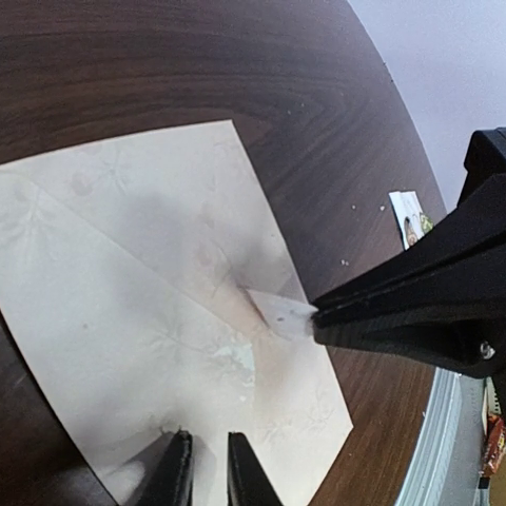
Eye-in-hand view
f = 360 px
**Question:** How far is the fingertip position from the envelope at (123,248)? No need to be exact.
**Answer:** roughly 6 cm

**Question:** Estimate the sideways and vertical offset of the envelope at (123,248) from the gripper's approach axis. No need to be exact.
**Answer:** left: 2 cm; up: 5 cm

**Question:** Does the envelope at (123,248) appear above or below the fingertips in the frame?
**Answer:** above

